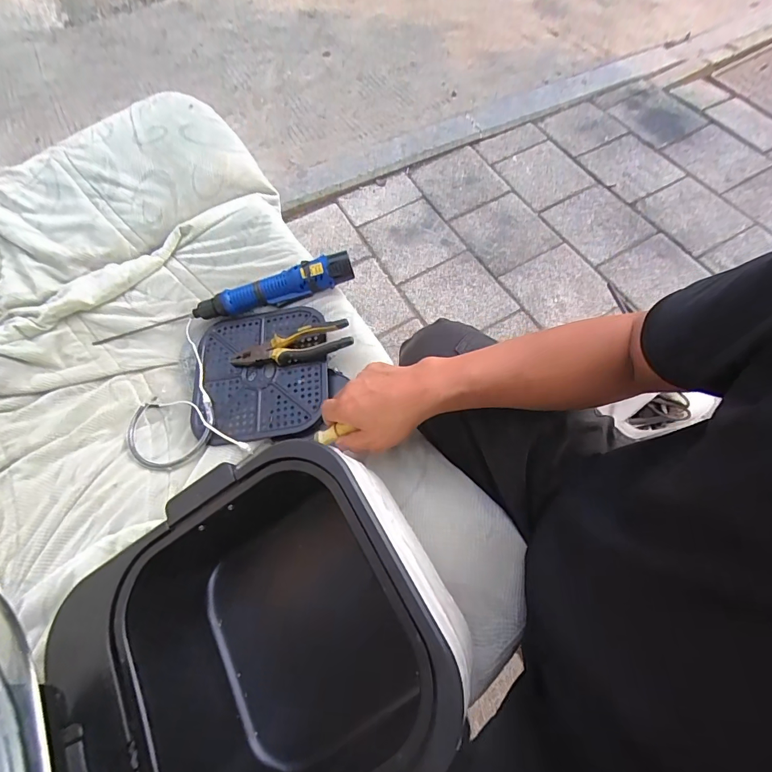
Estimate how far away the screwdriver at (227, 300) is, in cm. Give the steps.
Edges: (95, 345), (348, 254)
Physical size parallel to the image plane ≈ 43.4 cm
Size in the image = √((348 - 95)² + (345 - 254)²) = 269 px
Focal length ≈ 410 px
Distance from the camera = focal length × physical size / size in the image = 410 × 43.4 / 269 = 66.1 cm
